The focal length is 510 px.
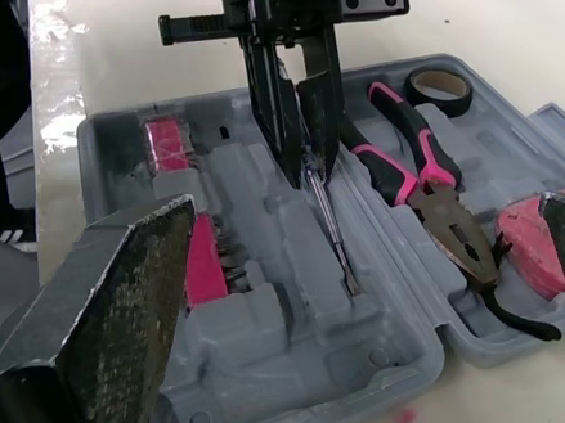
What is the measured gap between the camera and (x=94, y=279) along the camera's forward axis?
6.7 cm

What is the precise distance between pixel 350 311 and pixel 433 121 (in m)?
0.132

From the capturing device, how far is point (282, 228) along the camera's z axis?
0.780 ft

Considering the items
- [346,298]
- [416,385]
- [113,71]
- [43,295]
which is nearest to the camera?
[43,295]

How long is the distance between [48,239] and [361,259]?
0.495 feet

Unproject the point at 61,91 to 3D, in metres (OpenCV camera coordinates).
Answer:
(-0.146, -0.079, 0.340)

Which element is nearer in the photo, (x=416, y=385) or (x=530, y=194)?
(x=416, y=385)

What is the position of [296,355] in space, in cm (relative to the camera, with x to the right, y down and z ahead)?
(0.6, 5.6, 20.1)

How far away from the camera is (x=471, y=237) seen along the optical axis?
22.9cm

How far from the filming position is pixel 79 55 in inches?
14.61

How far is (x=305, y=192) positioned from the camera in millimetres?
253

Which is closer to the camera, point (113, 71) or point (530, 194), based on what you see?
point (530, 194)

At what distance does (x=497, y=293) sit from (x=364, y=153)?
96 mm

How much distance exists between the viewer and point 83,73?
354 mm

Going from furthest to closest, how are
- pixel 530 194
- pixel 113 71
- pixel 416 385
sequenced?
pixel 113 71 → pixel 530 194 → pixel 416 385

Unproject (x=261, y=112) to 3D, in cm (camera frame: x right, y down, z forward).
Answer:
(-1.0, -4.6, 23.3)

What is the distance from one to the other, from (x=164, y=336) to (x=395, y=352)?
0.441 ft

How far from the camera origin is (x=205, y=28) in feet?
0.760

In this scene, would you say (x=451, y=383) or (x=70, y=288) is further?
(x=451, y=383)

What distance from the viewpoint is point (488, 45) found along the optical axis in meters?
0.372

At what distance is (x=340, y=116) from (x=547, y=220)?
15.4 cm

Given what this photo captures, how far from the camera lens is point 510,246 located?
0.741 feet

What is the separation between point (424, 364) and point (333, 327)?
0.124 ft
